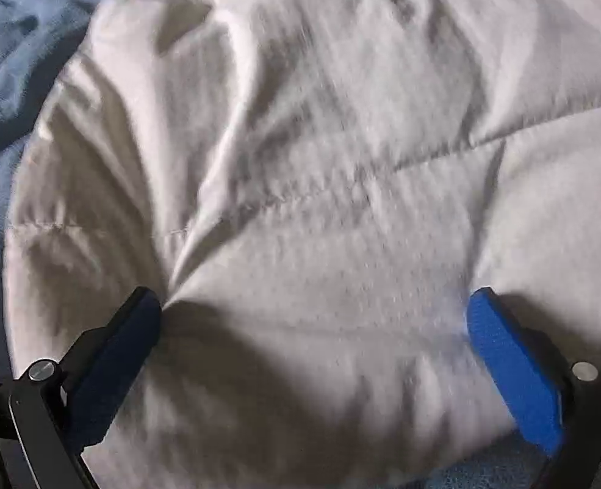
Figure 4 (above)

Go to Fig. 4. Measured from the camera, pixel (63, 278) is 10.0 centimetres away.
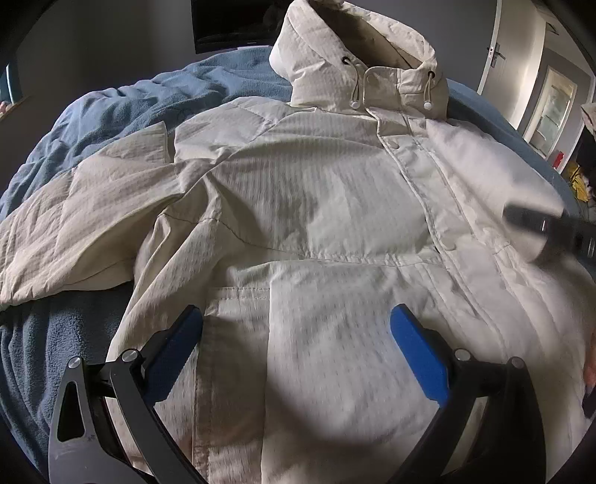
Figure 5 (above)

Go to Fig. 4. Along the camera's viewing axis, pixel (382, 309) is 10.3 centimetres out.
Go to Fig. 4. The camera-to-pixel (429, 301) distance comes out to 10.3 centimetres.
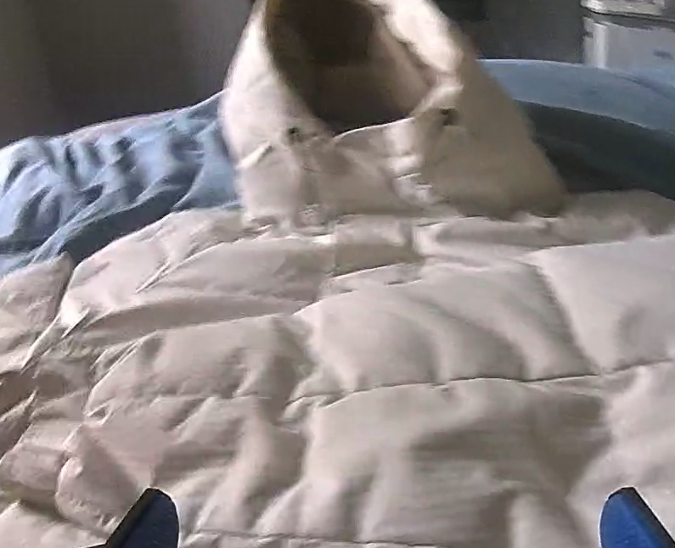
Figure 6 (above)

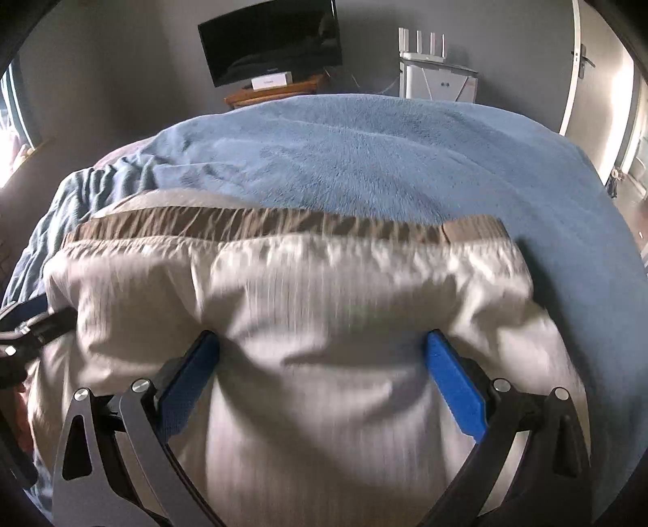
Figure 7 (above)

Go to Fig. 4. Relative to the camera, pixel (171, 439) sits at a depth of 8.9 centimetres.
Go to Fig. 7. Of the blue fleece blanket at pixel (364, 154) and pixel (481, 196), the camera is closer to pixel (481, 196).
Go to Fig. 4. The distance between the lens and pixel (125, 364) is 8.4 centimetres.
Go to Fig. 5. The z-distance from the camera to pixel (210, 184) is 16.1 centimetres.
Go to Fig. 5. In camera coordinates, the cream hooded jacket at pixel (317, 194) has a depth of 18.6 centimetres.
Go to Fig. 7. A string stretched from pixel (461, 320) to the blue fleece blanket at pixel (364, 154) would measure 23.8 centimetres.
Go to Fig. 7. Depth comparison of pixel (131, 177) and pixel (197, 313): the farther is pixel (131, 177).
